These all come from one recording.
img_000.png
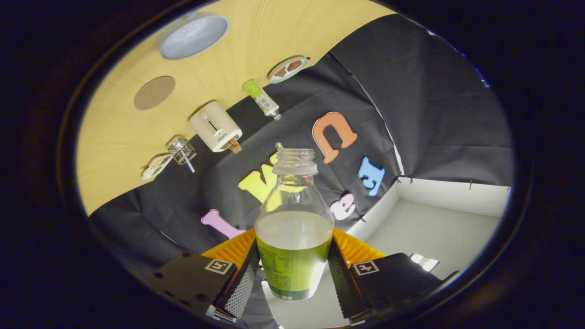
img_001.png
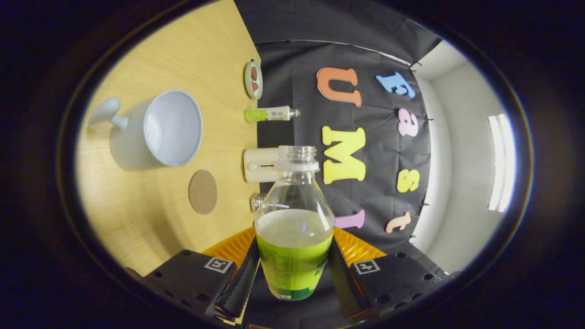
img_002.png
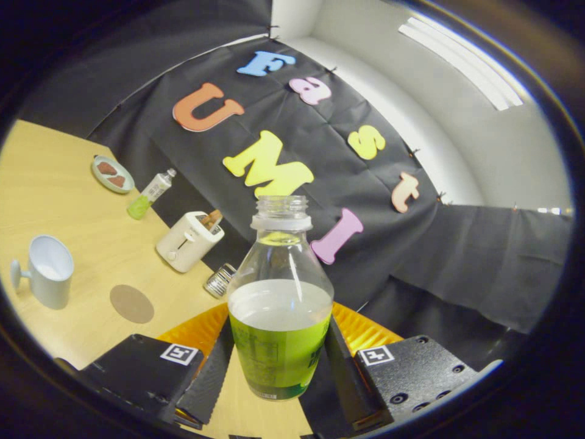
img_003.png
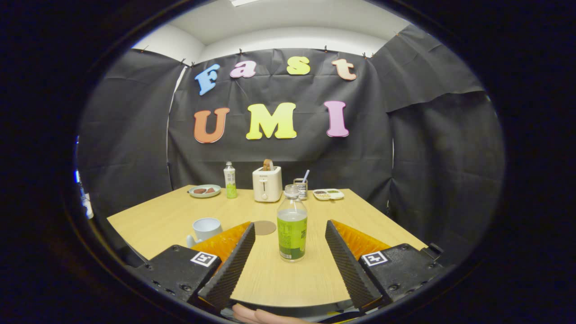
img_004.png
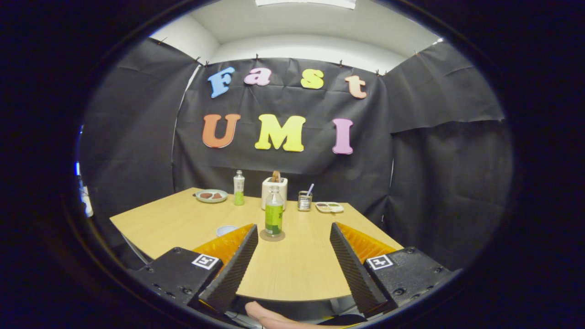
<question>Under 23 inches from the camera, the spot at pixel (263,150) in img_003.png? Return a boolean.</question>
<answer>false</answer>
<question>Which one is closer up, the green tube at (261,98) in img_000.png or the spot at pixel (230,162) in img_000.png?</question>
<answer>the green tube at (261,98) in img_000.png</answer>
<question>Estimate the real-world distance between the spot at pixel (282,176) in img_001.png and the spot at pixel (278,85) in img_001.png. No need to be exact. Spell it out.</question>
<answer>thirty-two inches</answer>
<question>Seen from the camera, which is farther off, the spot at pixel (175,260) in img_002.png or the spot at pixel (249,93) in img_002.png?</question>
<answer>the spot at pixel (249,93) in img_002.png</answer>
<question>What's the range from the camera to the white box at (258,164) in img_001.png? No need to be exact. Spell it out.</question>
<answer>nineteen inches</answer>
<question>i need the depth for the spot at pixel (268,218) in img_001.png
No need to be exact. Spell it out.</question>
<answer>four inches</answer>
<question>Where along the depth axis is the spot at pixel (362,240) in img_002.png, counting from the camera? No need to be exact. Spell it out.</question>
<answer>thirty-eight inches</answer>
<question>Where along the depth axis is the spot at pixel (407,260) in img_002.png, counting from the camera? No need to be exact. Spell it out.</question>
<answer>thirty-seven inches</answer>
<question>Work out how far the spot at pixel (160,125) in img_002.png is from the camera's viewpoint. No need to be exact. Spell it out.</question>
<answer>twenty-six inches</answer>
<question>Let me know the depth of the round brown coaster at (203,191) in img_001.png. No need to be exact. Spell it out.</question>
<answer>eleven inches</answer>
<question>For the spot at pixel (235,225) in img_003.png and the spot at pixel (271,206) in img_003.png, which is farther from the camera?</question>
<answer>the spot at pixel (271,206) in img_003.png</answer>
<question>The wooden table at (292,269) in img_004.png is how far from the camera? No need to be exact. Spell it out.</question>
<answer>eleven inches</answer>
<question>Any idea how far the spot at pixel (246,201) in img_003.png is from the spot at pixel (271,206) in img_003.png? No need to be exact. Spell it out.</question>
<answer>six inches</answer>
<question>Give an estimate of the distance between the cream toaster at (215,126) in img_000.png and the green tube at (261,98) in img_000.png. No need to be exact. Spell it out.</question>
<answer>eight inches</answer>
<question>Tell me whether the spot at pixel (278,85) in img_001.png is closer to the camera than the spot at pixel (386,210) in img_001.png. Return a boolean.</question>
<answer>true</answer>
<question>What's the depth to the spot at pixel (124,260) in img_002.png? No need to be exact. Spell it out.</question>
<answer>thirteen inches</answer>
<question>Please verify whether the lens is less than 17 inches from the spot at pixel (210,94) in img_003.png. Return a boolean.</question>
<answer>false</answer>
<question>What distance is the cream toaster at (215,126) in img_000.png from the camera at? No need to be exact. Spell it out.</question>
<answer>sixteen inches</answer>
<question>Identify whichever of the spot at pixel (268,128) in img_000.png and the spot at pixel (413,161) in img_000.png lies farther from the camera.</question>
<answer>the spot at pixel (413,161) in img_000.png</answer>
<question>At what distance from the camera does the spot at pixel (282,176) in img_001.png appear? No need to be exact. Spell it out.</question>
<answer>four inches</answer>
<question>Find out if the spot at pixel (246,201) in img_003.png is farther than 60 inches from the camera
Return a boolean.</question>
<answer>false</answer>
